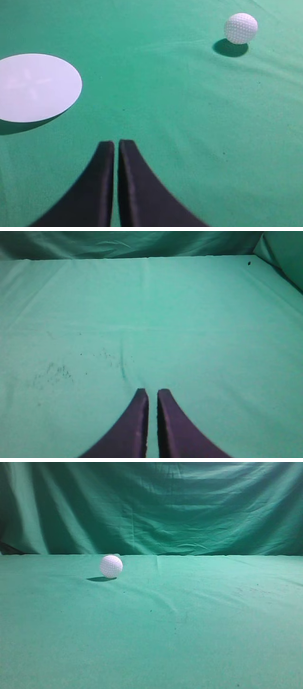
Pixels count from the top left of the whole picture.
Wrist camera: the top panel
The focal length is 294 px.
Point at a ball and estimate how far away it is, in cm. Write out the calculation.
Position in the image: (240, 29)
Edge pixels: (239, 44), (242, 13)
Span in pixels = sqrt((242 - 239)^2 + (44 - 13)^2) = 31 px
Real span: about 3.8 cm
Depth = focal length * real span / span in pixels = 294 * 3.8 / 31 = 36.0 cm
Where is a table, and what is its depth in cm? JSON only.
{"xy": [160, 101], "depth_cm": 32.2}
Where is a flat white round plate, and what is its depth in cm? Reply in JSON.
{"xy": [28, 87], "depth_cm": 34.0}
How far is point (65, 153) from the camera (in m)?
0.276
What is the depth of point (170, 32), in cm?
43.2
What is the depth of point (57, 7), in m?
0.513
